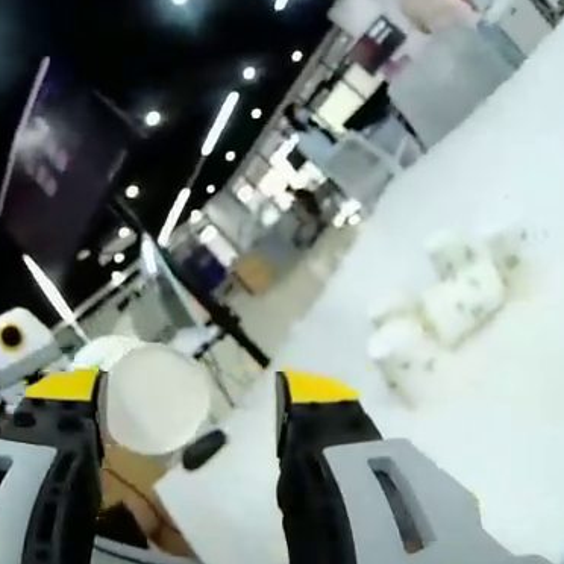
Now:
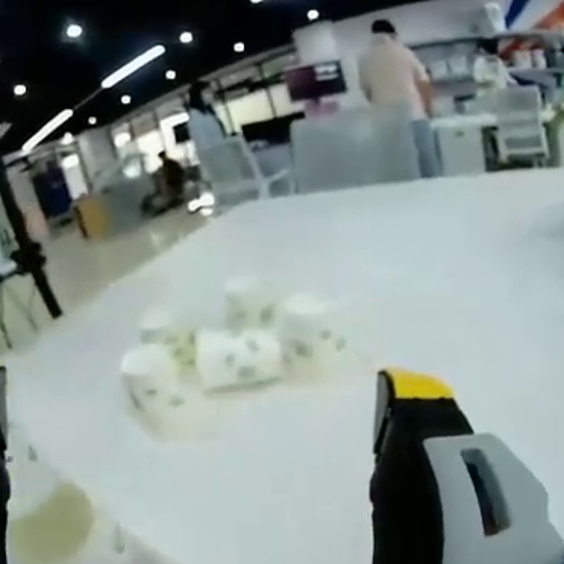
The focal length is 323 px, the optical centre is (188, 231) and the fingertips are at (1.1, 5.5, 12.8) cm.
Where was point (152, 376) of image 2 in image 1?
[400, 351]
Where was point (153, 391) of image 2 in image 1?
[407, 364]
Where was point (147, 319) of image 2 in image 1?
[371, 307]
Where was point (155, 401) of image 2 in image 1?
[411, 372]
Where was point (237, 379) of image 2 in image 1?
[472, 319]
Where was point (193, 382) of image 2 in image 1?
[435, 342]
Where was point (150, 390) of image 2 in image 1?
[404, 364]
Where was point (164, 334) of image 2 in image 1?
[393, 312]
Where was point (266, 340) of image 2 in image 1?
[481, 271]
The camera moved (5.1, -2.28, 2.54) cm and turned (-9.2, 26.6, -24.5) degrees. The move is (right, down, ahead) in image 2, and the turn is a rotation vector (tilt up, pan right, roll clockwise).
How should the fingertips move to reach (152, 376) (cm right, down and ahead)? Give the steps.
Match in image 1: (400, 351)
Lens distortion: too large to triangulate
Depth ≈ 26.4 cm
Right of the camera ≈ -3.2 cm
Down from the camera ≈ 12.9 cm
From the fingertips = (right, down, depth) - fingertips = (-3.2, 12.9, 26.4) - (1.1, 5.5, 12.8) = (-4.3, 7.4, 13.6) cm
If I closed now, would that point be between the fingertips? no
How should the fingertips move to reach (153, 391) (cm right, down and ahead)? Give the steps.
Match in image 1: (407, 364)
Lens distortion: too large to triangulate
Depth ≈ 26.3 cm
Right of the camera ≈ -3.1 cm
Down from the camera ≈ 14.4 cm
From the fingertips = (right, down, depth) - fingertips = (-3.1, 14.4, 26.3) - (1.1, 5.5, 12.8) = (-4.2, 8.9, 13.5) cm
If I closed now, would that point be between the fingertips? no
